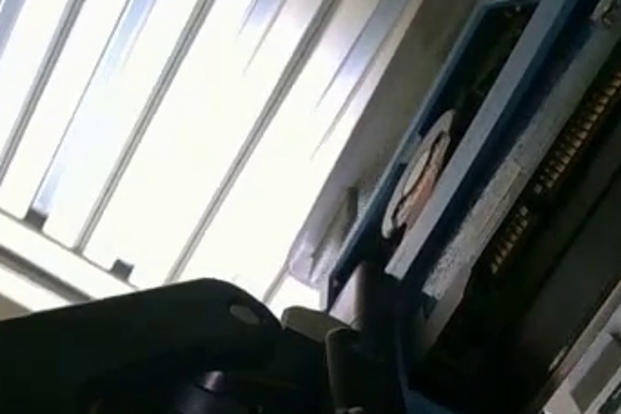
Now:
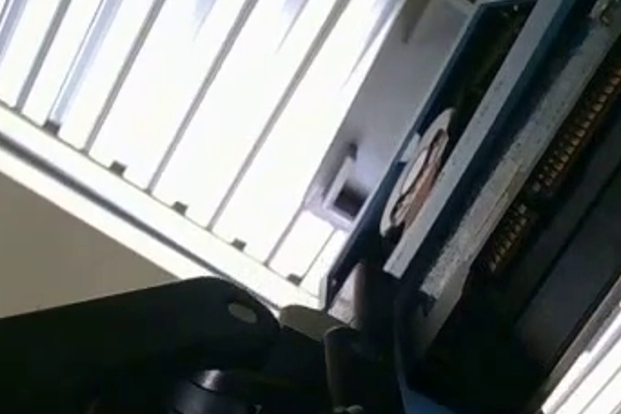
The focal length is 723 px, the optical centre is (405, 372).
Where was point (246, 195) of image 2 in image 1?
[210, 256]
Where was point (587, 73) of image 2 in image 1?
moved
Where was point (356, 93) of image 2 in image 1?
[356, 123]
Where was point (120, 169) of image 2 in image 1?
[43, 223]
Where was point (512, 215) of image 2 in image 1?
moved
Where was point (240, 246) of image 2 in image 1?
hidden
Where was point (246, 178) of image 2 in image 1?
[209, 234]
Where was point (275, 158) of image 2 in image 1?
[247, 208]
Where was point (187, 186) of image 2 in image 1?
[132, 244]
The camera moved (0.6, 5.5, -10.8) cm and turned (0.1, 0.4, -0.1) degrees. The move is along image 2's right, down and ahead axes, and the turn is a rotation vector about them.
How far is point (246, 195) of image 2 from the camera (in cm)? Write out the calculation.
Match in image 1: (210, 256)
Lens distortion: small
With the camera's turn undone = (210, 256) rotated by (-0.1, -0.4, 0.1) degrees = (205, 257)
Disparity in y = 257 − 195 = 62 px
Pixels from centre = 257 − 372 = -115 px
Depth = (focal length × move down − pixels from centre × move ahead) / disparity = (723 × 5.5 − (-115) × (-10.8)) / 62 = (3976.5 − 1242) / 62 = 2734.5 / 62 = 44.1 cm
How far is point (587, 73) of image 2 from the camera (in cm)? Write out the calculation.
Match in image 1: it moved, so can't triangulate
Estimated depth ≈ 12.4 cm
